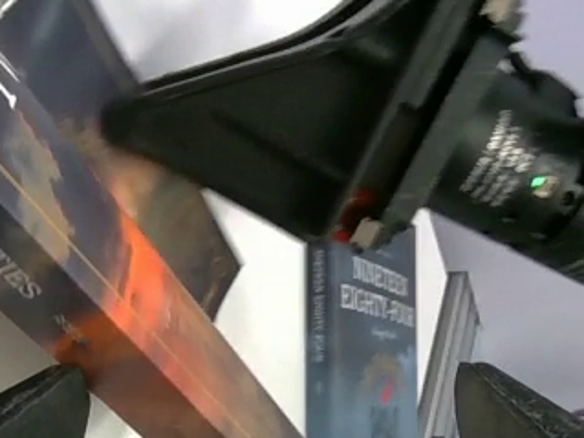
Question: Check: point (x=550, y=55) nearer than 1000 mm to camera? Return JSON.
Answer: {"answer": true}

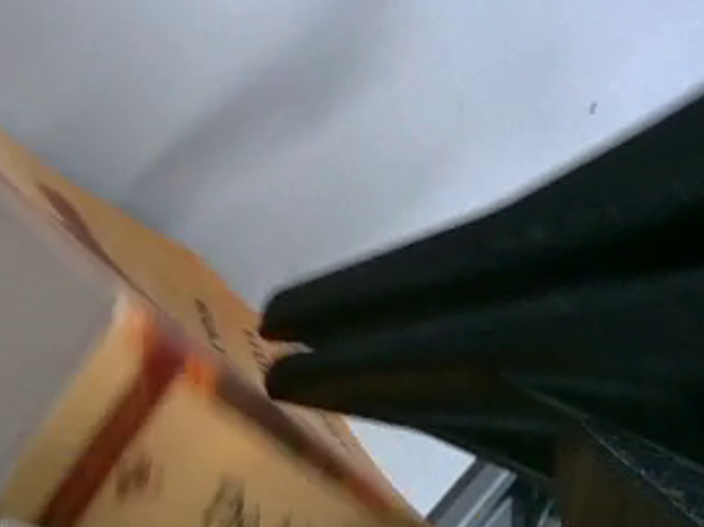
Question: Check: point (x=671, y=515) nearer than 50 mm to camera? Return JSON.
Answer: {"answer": false}

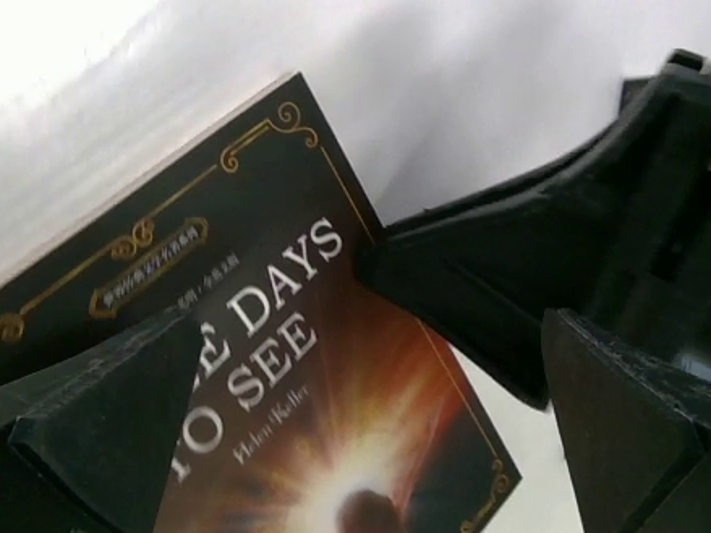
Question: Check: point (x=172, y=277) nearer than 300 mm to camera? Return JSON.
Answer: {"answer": true}

